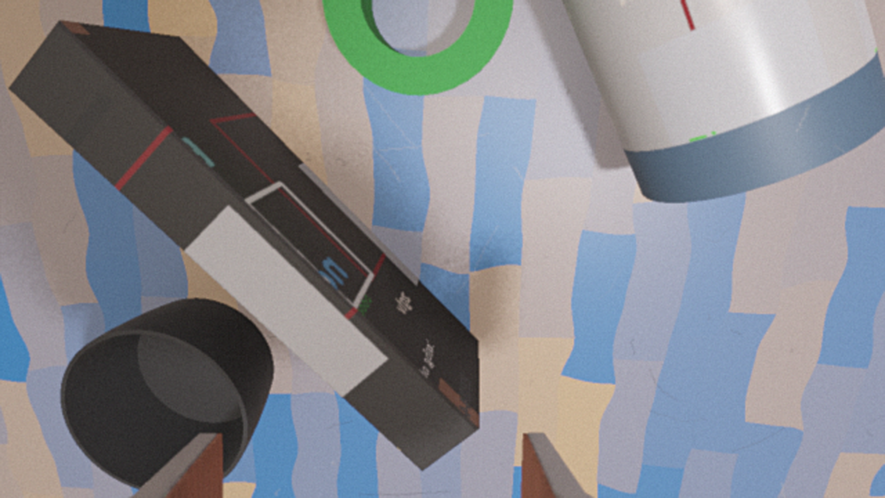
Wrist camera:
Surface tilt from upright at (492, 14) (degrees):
90°
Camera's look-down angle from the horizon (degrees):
72°
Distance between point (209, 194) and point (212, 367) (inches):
3.9 inches
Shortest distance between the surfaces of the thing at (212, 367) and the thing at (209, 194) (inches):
1.3 inches
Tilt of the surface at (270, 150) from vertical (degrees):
0°
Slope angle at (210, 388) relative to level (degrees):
0°
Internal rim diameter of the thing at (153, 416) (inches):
2.3 inches
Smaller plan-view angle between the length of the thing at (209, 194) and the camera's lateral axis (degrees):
47°
